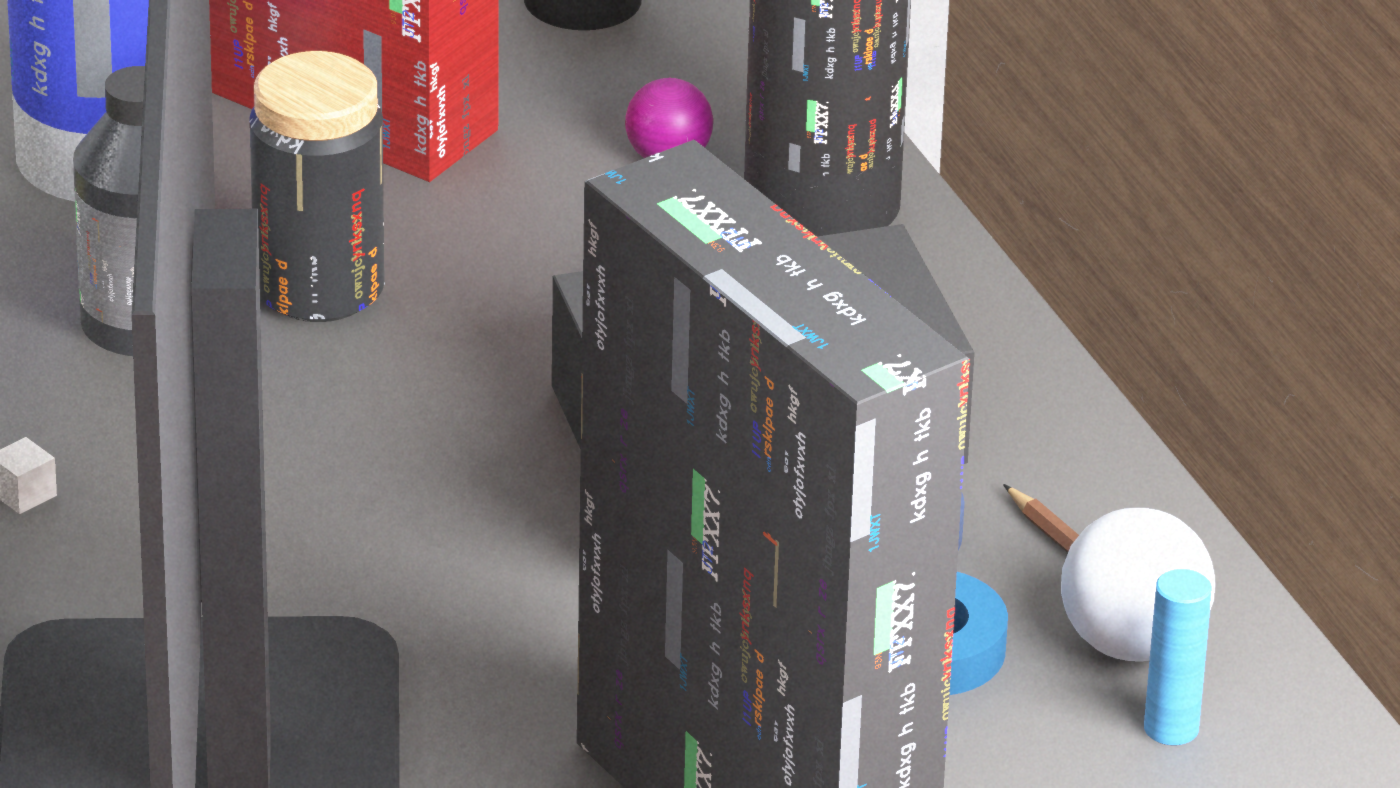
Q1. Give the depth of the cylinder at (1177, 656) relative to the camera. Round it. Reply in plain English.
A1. About 2.6 metres.

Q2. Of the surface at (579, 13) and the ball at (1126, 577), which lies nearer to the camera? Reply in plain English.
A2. The ball at (1126, 577) is closest.

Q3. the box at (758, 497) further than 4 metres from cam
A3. no

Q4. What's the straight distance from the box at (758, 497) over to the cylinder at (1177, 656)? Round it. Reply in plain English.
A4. Looks like 0.3 metres.

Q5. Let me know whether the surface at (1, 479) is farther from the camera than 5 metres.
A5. no

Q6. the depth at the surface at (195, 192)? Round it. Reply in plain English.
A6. The surface at (195, 192) sits about 2.5 metres away.

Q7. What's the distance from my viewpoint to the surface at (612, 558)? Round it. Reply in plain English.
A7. I'd estimate 2.5 metres.

